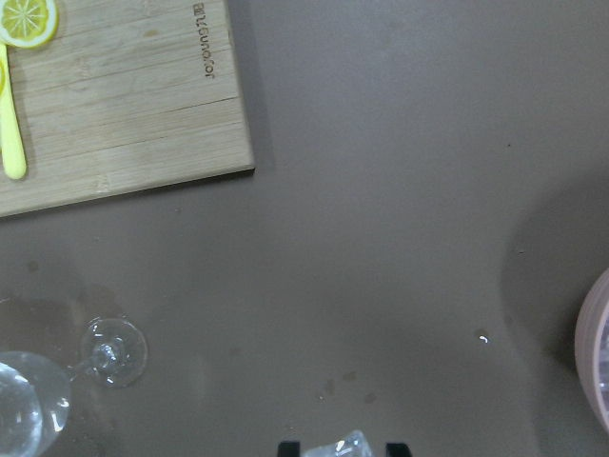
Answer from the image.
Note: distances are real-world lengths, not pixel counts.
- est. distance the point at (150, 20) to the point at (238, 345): 0.313 m.
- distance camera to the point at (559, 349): 0.385 m.
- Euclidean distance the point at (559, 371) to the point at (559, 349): 0.019 m.
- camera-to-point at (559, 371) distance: 0.385 m.
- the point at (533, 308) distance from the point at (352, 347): 0.163 m.
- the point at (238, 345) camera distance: 0.416 m.
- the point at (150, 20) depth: 0.406 m.
